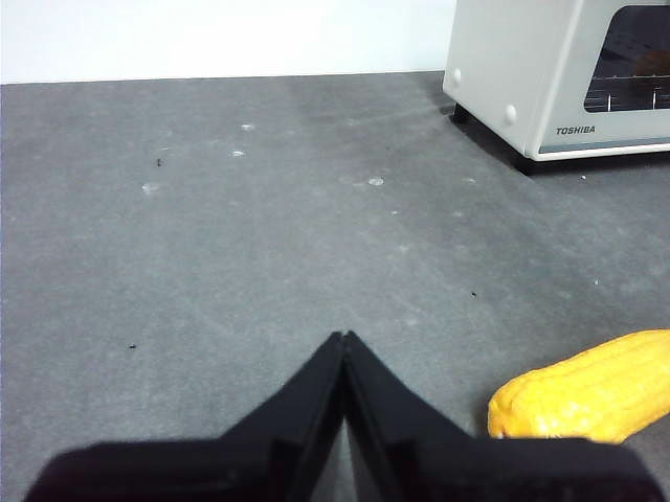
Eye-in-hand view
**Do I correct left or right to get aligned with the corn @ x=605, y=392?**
Hmm, right.

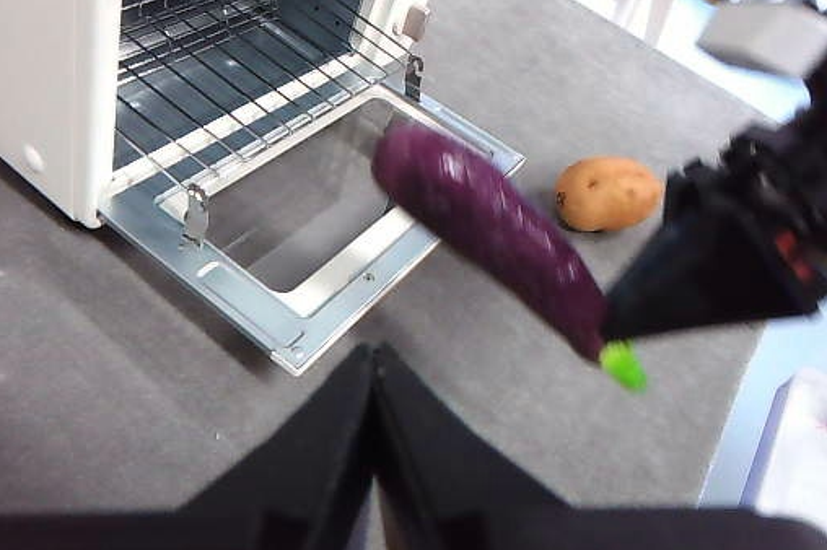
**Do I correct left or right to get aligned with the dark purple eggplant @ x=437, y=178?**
Hmm, right.

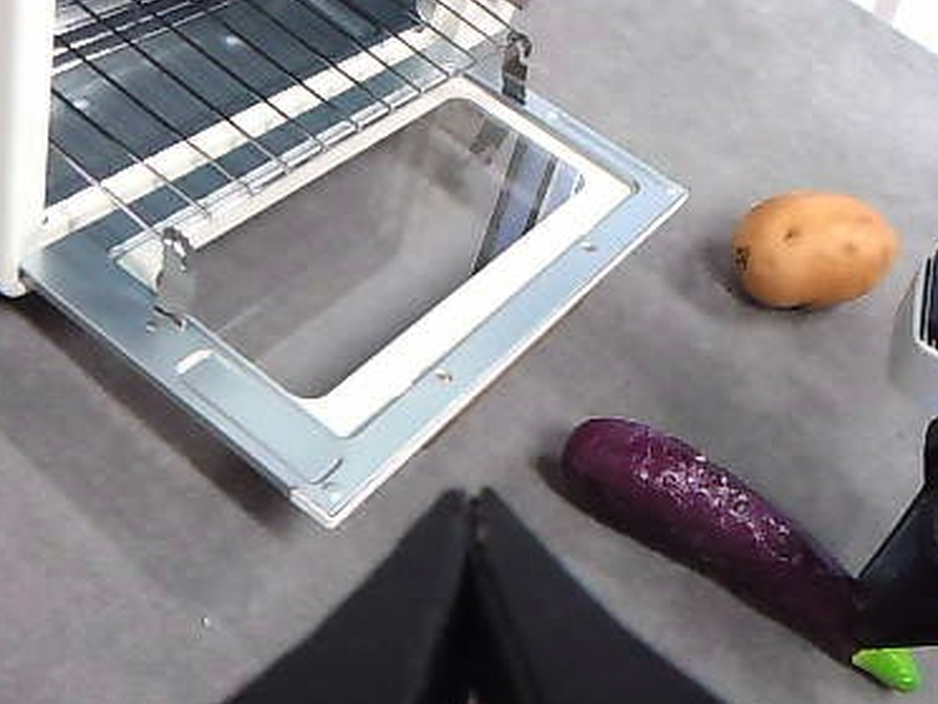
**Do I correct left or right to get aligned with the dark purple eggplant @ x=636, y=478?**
Hmm, right.

